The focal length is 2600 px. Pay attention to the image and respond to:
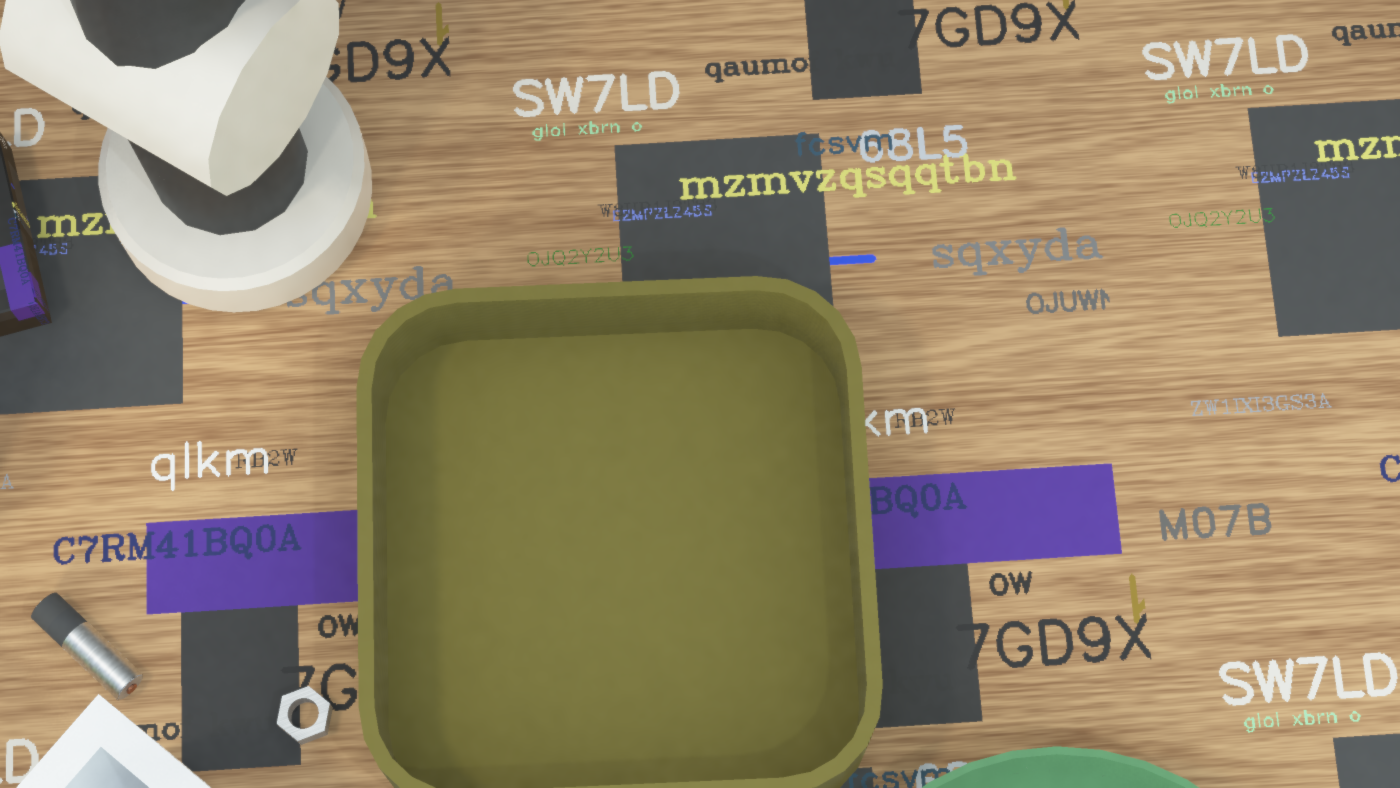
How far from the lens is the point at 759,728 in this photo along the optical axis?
104.1 cm

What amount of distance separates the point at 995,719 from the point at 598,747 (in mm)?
160

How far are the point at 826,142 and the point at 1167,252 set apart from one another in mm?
152

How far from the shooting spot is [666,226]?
1106 mm

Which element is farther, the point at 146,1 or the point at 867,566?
the point at 867,566

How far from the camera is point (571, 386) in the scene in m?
1.082

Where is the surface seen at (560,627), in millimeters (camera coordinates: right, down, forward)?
(-56, 94, 1052)

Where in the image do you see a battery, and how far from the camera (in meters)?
(87, 646), 1.038 meters

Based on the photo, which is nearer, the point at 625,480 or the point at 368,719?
the point at 368,719

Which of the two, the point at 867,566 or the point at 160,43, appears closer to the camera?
the point at 160,43

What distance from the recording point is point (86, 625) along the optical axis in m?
1.044

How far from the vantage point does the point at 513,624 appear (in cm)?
105.3

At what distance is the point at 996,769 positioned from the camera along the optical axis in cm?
99.8

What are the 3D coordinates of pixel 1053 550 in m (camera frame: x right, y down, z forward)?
(0.145, 0.064, 1.065)

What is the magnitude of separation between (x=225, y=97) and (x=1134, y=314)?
15.76 inches

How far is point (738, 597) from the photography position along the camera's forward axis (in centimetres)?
105.6

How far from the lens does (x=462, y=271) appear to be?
110.0 centimetres

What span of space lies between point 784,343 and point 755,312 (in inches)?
1.01
